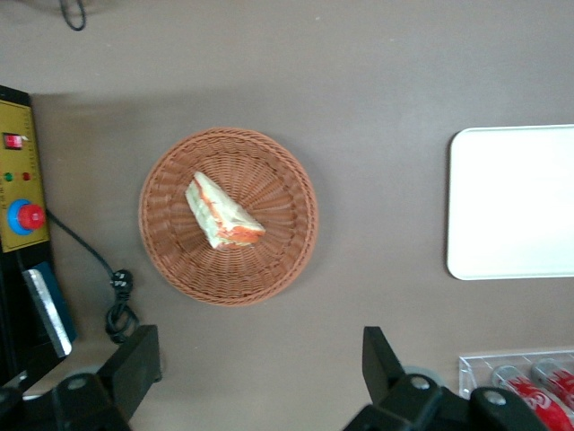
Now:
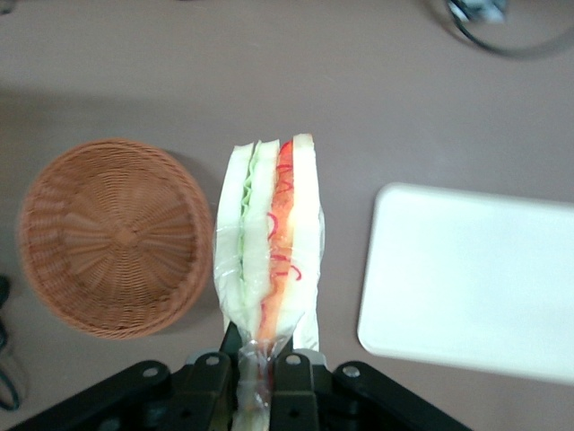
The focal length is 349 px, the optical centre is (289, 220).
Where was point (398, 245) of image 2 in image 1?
[474, 182]
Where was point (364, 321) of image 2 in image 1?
[451, 255]
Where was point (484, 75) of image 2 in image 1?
[537, 10]
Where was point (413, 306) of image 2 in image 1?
[492, 234]
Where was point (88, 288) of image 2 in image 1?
[204, 268]
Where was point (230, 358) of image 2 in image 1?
on the gripper
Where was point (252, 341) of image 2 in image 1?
moved
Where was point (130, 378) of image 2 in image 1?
on the gripper
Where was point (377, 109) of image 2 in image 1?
[439, 62]
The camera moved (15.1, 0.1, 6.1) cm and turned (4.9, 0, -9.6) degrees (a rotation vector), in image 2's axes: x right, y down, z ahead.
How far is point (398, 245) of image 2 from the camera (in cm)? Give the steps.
In image 1: (474, 182)
Lens distortion: small
Corrected for the turn = (474, 182) rotated by (-4.9, 0, 9.6) degrees = (475, 243)
Shift in x = 475 - 398 = 77 px
Pixels from centre = 475 - 289 = 186 px
Depth = (focal length × move right - pixels from centre × move ahead) / shift = (349 × 15.1 - 186 × 6.1) / 77 = (5269.9 - 1134.6) / 77 = 4135.3 / 77 = 53.7 cm
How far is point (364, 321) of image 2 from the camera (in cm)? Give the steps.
In image 1: (451, 255)
Lens distortion: small
Corrected for the turn = (451, 255) rotated by (-4.9, 0, 9.6) degrees = (443, 312)
Shift in x = 443 - 364 = 79 px
Pixels from centre = 443 - 289 = 154 px
Depth = (focal length × move right - pixels from centre × move ahead) / shift = (349 × 15.1 - 154 × 6.1) / 79 = (5269.9 - 939.4) / 79 = 4330.5 / 79 = 54.8 cm
